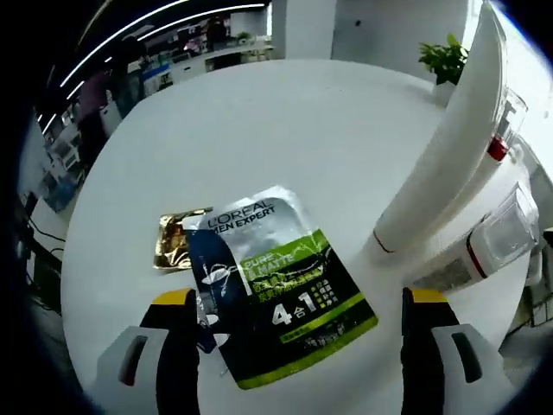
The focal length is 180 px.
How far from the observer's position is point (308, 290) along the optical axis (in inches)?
5.10

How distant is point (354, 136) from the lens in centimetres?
25.1

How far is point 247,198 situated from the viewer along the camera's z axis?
18.1cm

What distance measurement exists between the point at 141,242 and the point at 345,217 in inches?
8.69

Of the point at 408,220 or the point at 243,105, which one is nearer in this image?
the point at 408,220

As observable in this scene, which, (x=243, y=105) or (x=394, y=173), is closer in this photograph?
(x=394, y=173)

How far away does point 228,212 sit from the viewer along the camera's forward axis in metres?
0.17

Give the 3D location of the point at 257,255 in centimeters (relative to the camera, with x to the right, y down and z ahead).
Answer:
(-2.9, 3.4, 14.4)

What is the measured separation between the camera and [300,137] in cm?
24.3

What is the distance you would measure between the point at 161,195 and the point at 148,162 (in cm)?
10.8

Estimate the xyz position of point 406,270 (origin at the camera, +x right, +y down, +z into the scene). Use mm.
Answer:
(103, 52, 140)

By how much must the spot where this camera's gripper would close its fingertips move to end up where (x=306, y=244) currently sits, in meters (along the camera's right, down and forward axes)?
(0.013, -0.024, 0.029)

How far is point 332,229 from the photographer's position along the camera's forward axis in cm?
16.3

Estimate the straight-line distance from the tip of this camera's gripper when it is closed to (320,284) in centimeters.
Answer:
2.5

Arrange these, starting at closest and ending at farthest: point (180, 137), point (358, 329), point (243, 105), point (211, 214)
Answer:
point (358, 329), point (211, 214), point (180, 137), point (243, 105)

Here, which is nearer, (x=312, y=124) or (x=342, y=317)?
(x=342, y=317)

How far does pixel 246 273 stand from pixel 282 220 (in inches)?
2.32

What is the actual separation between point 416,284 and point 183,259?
0.20 metres

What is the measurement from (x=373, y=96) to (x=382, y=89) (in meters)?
0.13

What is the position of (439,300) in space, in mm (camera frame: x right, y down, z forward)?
(78, 46, 66)

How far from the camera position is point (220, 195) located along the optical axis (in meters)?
0.18

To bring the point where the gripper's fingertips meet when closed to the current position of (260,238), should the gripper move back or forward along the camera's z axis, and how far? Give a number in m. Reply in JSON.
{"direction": "forward", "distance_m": 0.032}

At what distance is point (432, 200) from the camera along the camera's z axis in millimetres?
70

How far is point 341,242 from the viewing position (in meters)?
0.15

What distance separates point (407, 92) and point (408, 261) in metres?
0.69

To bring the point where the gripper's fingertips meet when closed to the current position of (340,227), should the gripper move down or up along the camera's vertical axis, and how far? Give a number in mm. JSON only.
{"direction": "up", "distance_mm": 37}

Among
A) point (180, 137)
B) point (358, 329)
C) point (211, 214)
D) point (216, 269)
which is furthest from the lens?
point (180, 137)
